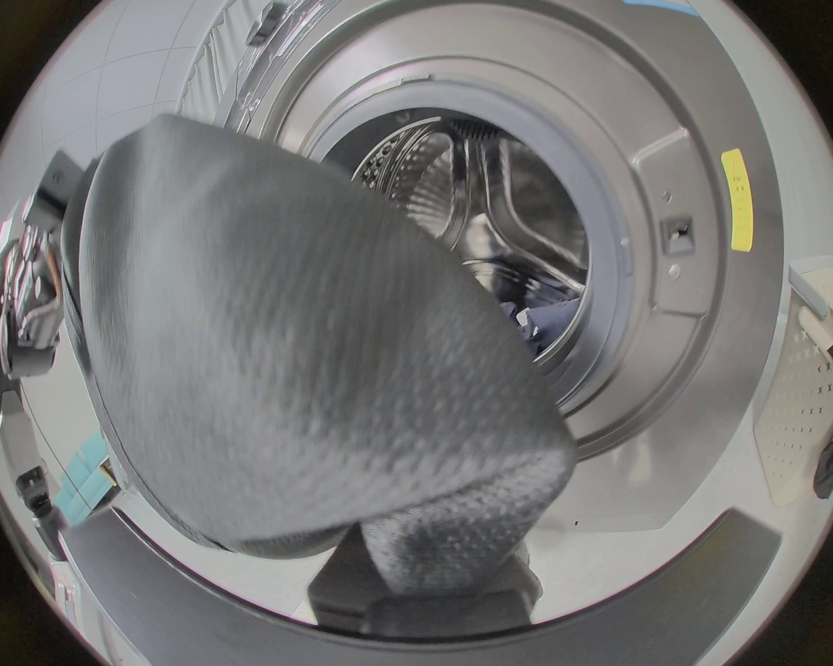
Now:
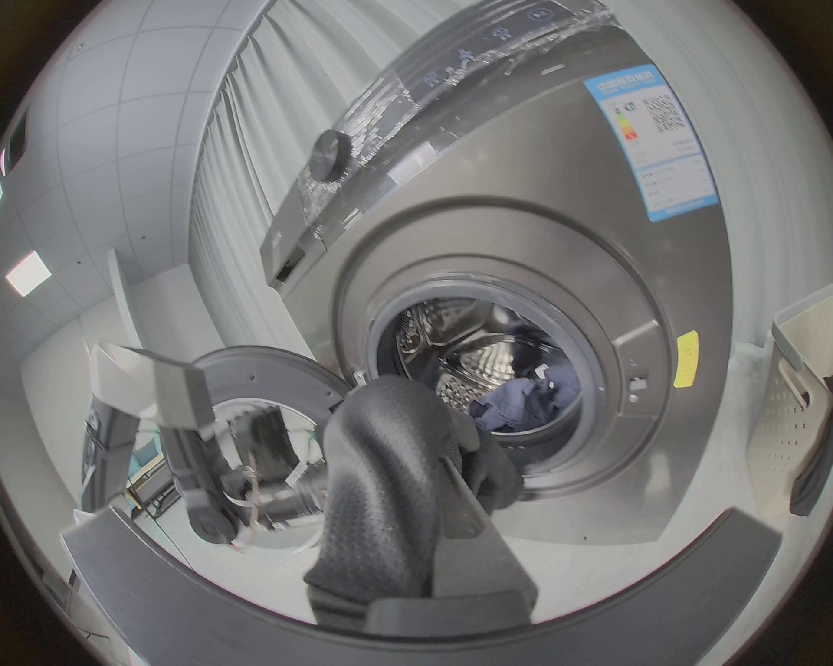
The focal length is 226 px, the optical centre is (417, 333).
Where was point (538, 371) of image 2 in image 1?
[520, 317]
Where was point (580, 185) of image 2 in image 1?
out of view
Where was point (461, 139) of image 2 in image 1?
out of view
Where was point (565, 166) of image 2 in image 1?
out of view
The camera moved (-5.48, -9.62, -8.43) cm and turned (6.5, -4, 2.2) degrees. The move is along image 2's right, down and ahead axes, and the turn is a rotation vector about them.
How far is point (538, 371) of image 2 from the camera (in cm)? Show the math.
In image 1: (520, 317)
Lens distortion: too large to triangulate
Depth ≈ 53.2 cm
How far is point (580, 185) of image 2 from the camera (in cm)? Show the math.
In image 1: out of view, so can't triangulate
Depth ≈ 11.8 cm
